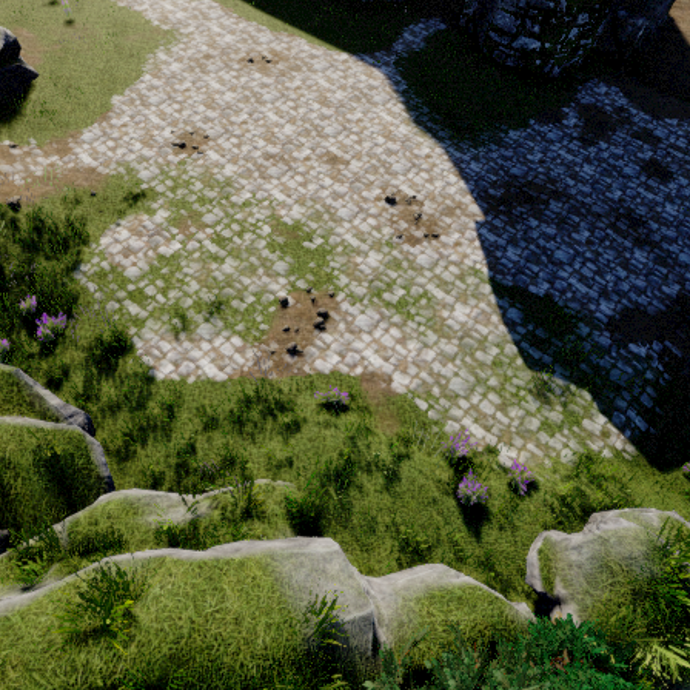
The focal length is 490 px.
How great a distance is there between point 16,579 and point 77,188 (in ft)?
37.1

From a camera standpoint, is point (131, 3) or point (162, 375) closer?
point (162, 375)

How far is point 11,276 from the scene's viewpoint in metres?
11.4

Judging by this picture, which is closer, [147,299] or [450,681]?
[450,681]

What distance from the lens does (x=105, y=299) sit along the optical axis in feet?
40.0

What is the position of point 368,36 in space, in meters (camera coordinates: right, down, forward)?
(0.89, -12.61, 21.06)

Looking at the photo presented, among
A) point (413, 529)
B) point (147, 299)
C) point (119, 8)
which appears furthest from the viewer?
point (119, 8)

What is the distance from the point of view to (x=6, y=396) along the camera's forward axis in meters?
8.95

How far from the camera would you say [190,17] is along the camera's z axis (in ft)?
66.6

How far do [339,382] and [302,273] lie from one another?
3.46 meters

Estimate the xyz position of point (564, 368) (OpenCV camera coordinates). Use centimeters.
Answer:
(522, 61, 1230)

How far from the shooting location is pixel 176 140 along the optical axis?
52.0ft

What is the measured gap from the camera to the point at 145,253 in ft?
43.1

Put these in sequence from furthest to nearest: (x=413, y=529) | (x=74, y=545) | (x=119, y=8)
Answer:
(x=119, y=8)
(x=413, y=529)
(x=74, y=545)

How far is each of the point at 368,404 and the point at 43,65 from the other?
1715 centimetres

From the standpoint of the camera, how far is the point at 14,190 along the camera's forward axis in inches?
532

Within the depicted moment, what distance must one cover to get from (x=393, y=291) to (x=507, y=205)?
16.8ft

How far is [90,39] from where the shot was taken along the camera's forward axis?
17.9 m

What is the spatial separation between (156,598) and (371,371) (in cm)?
718

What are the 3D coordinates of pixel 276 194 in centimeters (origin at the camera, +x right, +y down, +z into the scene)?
(-210, -445, 1486)

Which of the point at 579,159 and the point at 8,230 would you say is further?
the point at 579,159

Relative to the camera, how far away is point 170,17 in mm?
20175

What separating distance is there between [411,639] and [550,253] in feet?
37.6
